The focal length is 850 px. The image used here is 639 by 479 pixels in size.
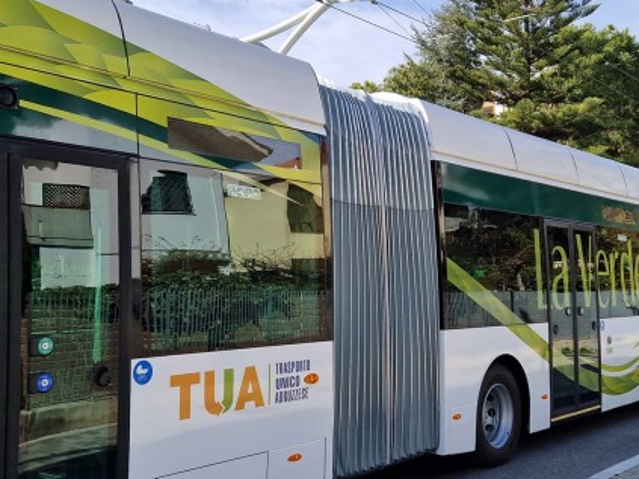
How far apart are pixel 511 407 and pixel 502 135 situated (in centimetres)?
289

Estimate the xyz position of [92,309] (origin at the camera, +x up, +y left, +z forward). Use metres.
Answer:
(-0.38, 1.25, 4.84)

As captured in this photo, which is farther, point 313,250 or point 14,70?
point 313,250

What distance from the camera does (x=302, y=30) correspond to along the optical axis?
40.1 ft

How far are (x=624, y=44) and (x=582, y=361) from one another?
28382 millimetres

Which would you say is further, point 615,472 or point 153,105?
point 615,472

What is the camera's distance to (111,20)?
16.7ft

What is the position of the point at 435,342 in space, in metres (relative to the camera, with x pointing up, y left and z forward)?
(-0.93, -1.06, 7.68)

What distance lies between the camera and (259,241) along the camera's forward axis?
591cm

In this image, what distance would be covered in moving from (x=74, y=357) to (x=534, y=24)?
32.9 m

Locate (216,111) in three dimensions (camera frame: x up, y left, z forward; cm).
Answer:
(85, 67, 569)

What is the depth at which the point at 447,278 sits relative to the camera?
25.9 feet

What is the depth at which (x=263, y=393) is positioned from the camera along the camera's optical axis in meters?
5.81

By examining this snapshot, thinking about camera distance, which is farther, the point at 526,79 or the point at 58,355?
the point at 526,79

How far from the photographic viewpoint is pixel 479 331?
324 inches

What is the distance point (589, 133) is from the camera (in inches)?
1306

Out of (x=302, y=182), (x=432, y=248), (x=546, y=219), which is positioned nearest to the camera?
(x=302, y=182)

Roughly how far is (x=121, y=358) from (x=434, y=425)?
11.9ft

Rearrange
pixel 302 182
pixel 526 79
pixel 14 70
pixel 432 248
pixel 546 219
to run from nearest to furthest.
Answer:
pixel 14 70 → pixel 302 182 → pixel 432 248 → pixel 546 219 → pixel 526 79

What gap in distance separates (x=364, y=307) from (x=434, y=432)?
5.21 ft

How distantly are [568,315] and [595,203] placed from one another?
5.58 feet

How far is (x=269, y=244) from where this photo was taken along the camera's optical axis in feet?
19.7

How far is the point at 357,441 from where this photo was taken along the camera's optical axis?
676 cm
